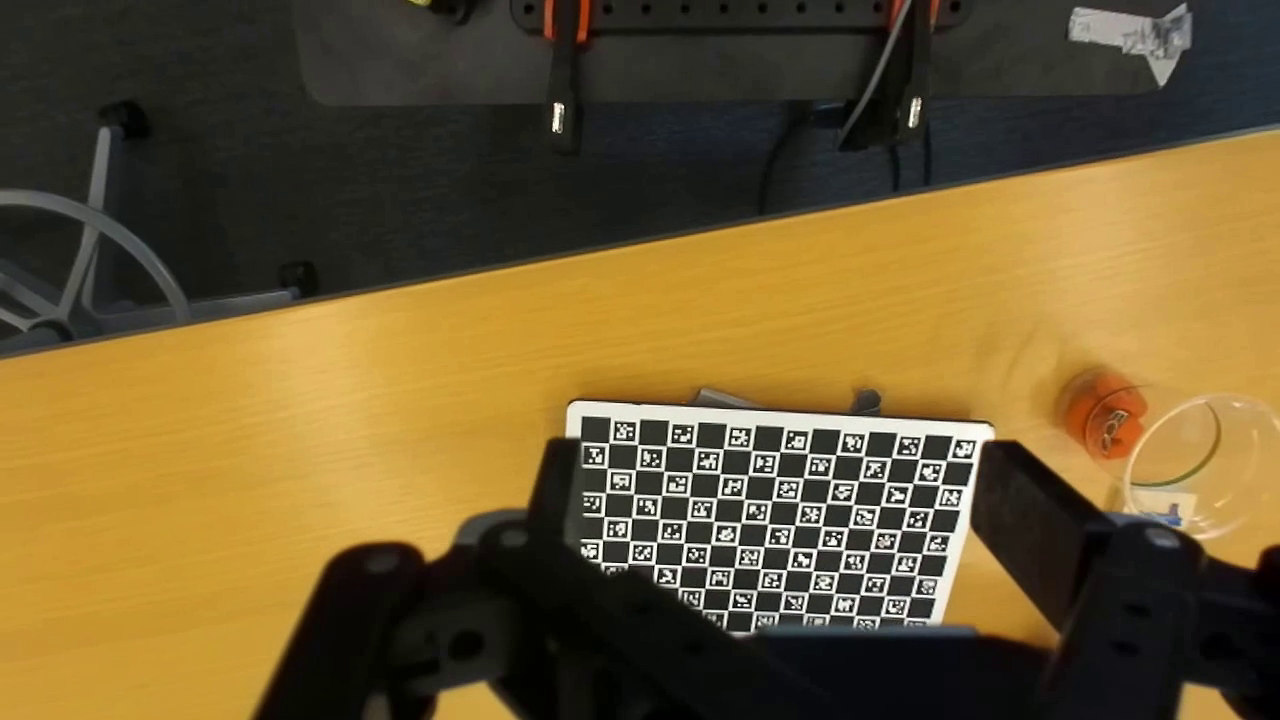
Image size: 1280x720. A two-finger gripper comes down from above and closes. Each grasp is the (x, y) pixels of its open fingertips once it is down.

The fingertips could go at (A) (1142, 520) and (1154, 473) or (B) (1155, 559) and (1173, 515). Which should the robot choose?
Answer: A

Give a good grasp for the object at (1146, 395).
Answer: [[1093, 489], [1137, 471]]

